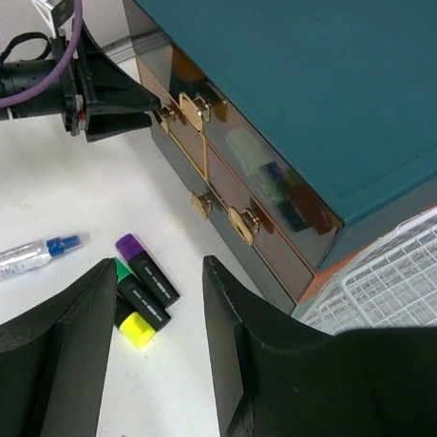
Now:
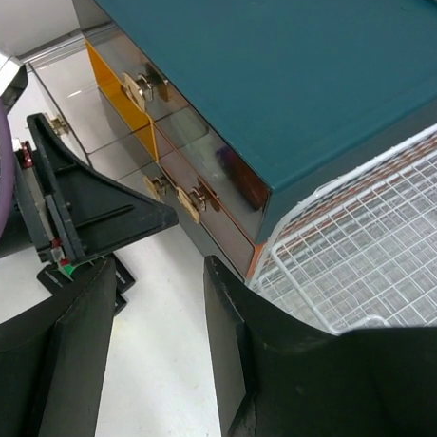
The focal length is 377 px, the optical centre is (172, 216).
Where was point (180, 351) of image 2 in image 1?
hidden
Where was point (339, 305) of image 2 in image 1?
hidden
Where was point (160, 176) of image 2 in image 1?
[206, 192]
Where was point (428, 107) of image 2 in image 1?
out of view
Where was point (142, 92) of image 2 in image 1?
[200, 113]
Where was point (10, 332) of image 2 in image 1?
on the gripper
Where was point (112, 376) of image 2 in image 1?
[155, 395]
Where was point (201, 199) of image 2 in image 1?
[255, 220]
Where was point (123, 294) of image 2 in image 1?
[168, 309]
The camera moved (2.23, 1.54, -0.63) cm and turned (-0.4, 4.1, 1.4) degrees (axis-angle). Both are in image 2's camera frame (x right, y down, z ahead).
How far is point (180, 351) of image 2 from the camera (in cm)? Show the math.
Same point in image 1: hidden, so can't triangulate
Depth ≈ 40.1 cm
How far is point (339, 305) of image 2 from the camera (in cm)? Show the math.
Same point in image 1: hidden, so can't triangulate
Depth ≈ 41.1 cm
